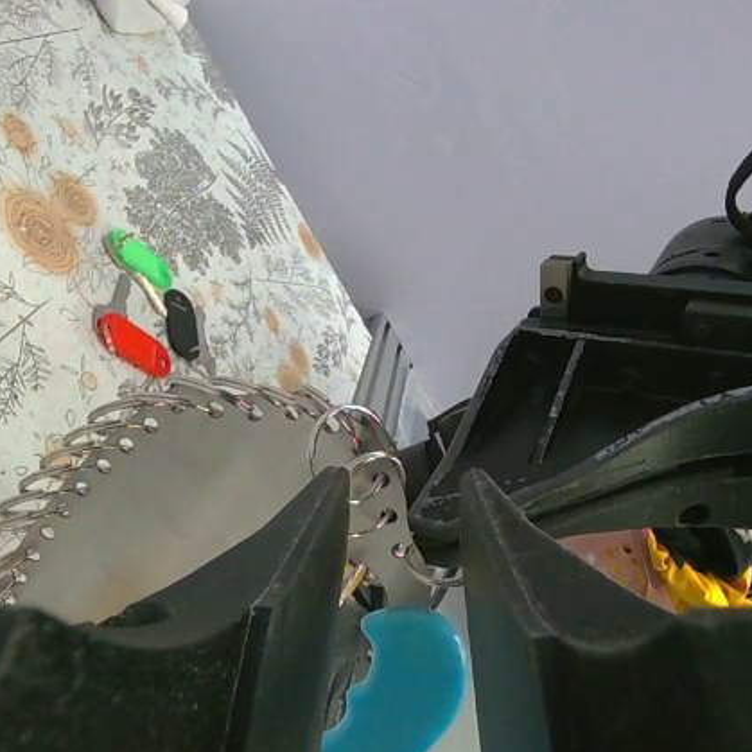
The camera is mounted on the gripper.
If the image were rotated by two quarter turns, would the red key seen at (133, 343) sit on the left or right?
Answer:
right
Hit the red key seen at (133, 343) sideways toward the nearest side edge of the frame. Which way is that, left or right?
Answer:
left
